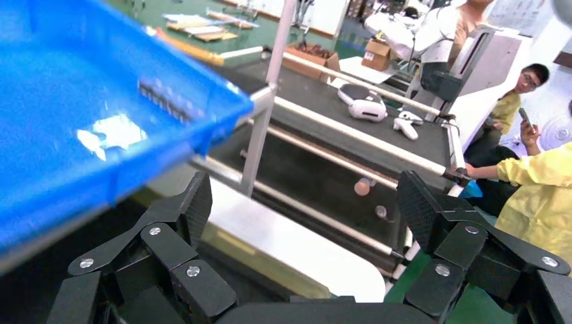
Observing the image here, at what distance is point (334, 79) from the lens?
1686 mm

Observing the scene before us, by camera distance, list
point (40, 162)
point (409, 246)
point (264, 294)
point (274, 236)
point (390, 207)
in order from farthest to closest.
point (390, 207), point (409, 246), point (274, 236), point (264, 294), point (40, 162)

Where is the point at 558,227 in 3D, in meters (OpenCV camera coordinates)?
(1.259, 0.288, 1.347)

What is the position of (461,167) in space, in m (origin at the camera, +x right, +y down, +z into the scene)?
(0.572, 0.007, 0.957)

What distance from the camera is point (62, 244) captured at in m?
0.437

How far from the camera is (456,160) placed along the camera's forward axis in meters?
1.015

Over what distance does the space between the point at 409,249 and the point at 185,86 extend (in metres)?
1.057

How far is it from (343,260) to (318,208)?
2.307ft

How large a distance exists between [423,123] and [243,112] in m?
1.275

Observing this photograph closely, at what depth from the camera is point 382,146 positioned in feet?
3.230

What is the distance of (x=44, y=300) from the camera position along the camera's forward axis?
37.3 cm

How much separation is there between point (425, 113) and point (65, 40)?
1.566m

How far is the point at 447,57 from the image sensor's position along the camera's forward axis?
169.8 cm

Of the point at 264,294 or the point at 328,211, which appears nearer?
the point at 264,294

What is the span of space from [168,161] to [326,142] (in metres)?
0.771

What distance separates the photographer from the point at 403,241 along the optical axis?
1218 millimetres

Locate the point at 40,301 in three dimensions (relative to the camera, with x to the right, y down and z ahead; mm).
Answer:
(-314, 173, 371)

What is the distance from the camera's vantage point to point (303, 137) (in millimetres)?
1058

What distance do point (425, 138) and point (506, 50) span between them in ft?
2.694

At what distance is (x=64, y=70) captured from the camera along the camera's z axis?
1.340ft

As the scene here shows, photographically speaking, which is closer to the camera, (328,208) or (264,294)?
(264,294)

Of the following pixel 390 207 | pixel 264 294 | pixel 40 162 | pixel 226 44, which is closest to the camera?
pixel 40 162

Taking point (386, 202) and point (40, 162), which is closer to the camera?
point (40, 162)
